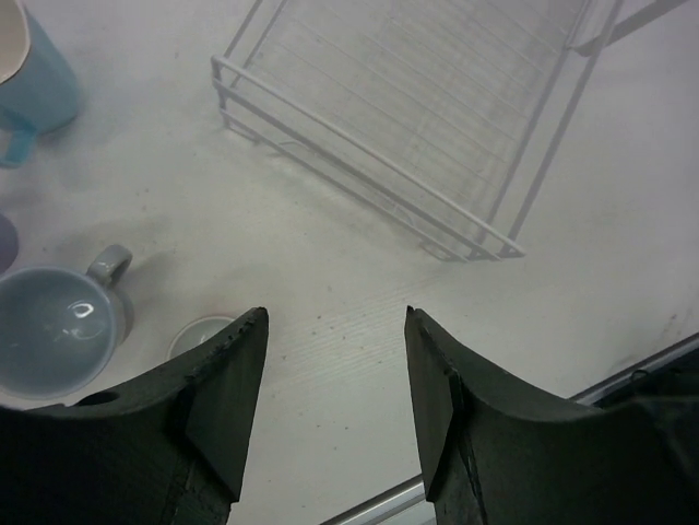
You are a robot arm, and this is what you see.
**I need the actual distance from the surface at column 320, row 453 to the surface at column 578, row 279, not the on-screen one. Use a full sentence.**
The vector from the surface at column 320, row 453 to the surface at column 578, row 279 has a length of 34.2 centimetres.

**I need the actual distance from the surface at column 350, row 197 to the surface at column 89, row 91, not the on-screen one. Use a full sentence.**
The vector from the surface at column 350, row 197 to the surface at column 89, row 91 has a length of 24.7 centimetres.

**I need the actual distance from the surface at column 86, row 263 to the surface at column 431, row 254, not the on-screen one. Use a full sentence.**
The vector from the surface at column 86, row 263 to the surface at column 431, row 254 has a length of 32.0 centimetres.

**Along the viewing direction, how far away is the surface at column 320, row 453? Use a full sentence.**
The z-distance from the camera to the surface at column 320, row 453 is 40.9 centimetres.

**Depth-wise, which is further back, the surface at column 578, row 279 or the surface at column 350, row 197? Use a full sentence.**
Comparing the surface at column 578, row 279 with the surface at column 350, row 197, the object at greater depth is the surface at column 578, row 279.

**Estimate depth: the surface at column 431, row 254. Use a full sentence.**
In this image, the depth of the surface at column 431, row 254 is roughly 44.1 centimetres.

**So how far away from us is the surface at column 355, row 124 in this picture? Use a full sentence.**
The distance between the lens and the surface at column 355, row 124 is 42.3 centimetres.

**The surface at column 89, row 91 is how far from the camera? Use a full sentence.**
The estimated depth of the surface at column 89, row 91 from the camera is 36.4 centimetres.

